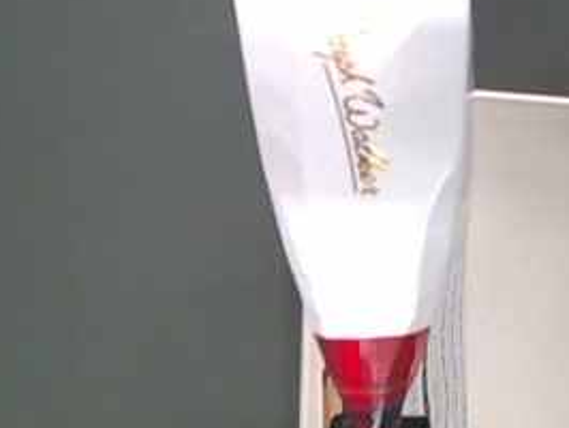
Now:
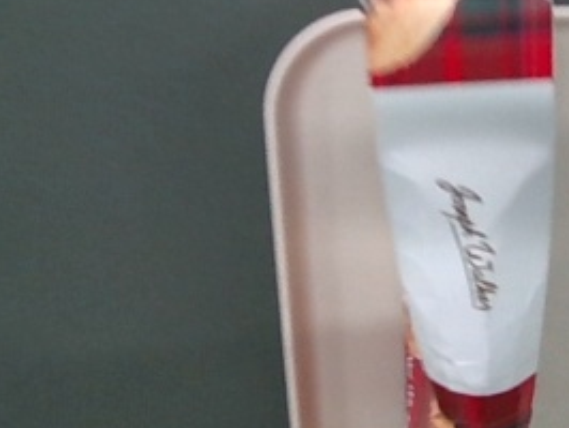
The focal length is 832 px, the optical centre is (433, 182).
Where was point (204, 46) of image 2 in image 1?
hidden
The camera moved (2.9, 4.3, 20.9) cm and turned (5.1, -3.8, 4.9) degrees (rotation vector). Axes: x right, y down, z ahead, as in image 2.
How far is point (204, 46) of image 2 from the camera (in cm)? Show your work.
Same point in image 1: hidden, so can't triangulate
Depth by eye ≈ 25.6 cm
